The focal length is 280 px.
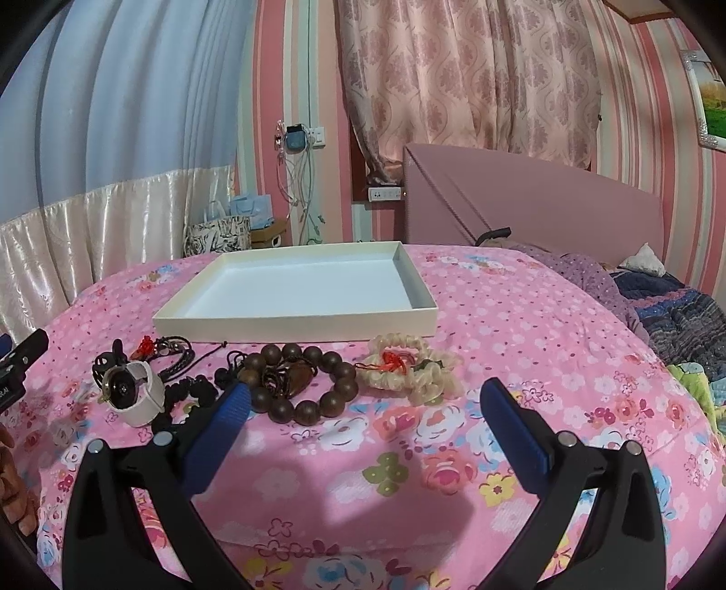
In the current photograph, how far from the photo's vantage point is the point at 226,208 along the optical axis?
1.163 m

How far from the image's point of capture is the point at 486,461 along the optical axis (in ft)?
0.475

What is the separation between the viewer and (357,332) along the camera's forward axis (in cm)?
27.1

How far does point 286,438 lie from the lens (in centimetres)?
17.2

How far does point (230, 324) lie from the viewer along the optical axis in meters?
0.267

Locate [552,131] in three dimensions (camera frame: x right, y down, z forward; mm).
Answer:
(953, -836, 977)

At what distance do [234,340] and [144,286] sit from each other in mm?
319

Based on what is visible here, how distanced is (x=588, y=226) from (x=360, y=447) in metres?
1.566

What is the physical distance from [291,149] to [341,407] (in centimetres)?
118.9

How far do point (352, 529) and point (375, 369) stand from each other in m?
0.124

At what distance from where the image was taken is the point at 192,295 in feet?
1.187

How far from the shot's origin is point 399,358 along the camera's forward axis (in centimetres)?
22.7

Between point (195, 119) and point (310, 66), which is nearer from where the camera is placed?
point (195, 119)

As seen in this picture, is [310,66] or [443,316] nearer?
[443,316]

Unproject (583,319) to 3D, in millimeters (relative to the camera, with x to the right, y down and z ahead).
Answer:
(288, 28, 282)

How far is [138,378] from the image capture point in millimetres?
198

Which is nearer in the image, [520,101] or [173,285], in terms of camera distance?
[173,285]
